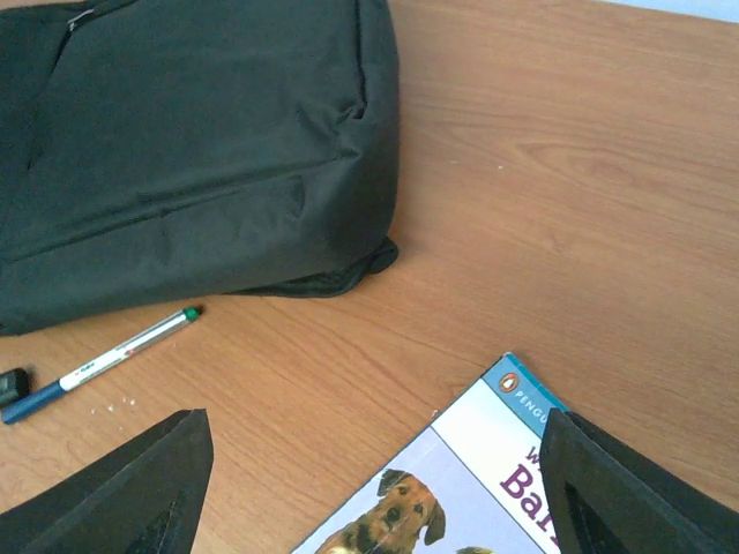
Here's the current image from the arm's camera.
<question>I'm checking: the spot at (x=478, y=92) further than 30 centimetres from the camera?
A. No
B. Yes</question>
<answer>B</answer>
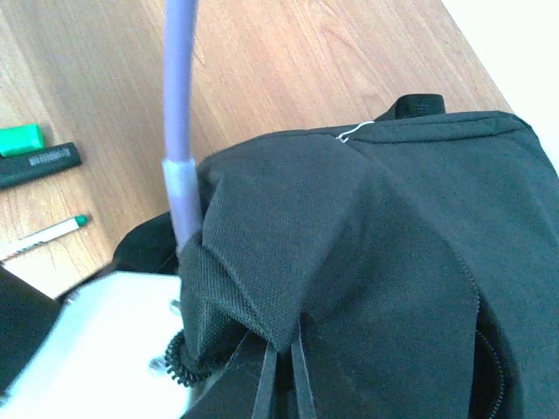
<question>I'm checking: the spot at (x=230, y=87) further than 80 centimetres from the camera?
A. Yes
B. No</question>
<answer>B</answer>
